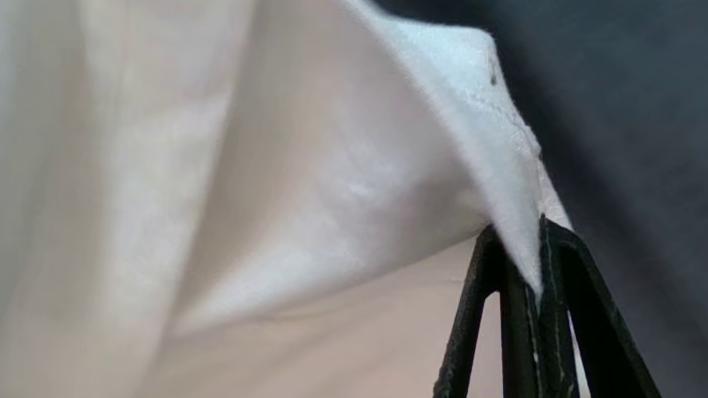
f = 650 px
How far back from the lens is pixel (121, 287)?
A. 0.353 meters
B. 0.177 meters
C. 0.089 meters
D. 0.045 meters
B
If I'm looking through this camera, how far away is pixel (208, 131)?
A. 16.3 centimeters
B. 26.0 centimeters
A
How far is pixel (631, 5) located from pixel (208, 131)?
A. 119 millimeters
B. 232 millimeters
A
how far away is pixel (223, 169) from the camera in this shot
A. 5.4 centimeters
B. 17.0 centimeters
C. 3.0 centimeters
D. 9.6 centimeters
B
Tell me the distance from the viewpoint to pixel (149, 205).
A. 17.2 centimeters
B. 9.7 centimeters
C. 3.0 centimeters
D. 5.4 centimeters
A
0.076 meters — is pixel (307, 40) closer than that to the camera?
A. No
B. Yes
A
